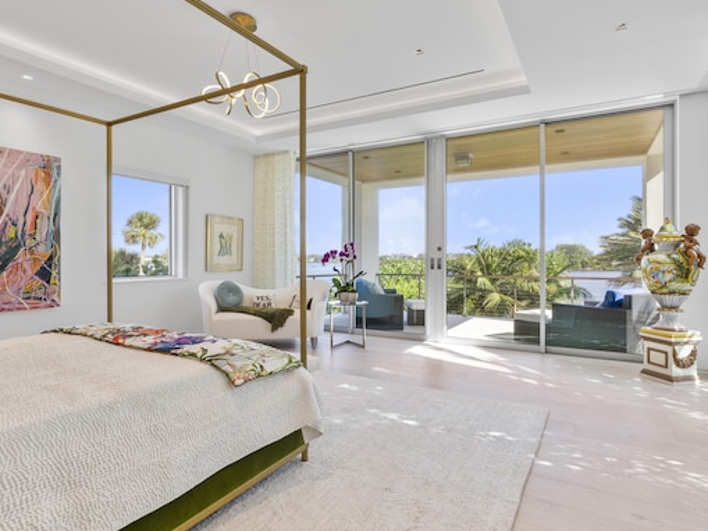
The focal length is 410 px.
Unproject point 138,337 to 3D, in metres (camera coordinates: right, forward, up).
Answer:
(-1.14, 2.28, -0.38)

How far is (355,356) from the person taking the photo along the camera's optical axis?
178 inches

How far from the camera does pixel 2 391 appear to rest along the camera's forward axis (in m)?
1.55

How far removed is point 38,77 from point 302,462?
388cm

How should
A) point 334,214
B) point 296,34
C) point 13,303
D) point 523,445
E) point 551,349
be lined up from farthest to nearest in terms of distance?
point 334,214 > point 551,349 > point 13,303 > point 296,34 > point 523,445

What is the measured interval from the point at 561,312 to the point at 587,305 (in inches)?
10.9

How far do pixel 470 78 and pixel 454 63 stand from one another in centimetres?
37

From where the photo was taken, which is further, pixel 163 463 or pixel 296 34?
pixel 296 34

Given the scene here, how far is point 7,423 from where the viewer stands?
1.25 m

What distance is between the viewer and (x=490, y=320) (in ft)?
16.1

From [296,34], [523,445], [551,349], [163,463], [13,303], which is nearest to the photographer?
[163,463]

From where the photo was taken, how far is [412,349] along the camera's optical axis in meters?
4.79

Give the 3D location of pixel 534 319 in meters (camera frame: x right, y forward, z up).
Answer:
(2.08, 4.63, -0.62)

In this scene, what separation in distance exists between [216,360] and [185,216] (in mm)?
3967

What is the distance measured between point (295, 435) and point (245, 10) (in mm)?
2819

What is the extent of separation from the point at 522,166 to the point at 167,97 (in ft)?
13.1

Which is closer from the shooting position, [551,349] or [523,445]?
[523,445]

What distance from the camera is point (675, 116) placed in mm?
3875

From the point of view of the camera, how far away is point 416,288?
5439mm

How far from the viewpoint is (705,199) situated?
11.9ft

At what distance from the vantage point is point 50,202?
4.06 meters

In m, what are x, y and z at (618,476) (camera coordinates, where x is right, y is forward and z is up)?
(1.30, 1.96, -1.04)

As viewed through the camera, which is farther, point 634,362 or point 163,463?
point 634,362
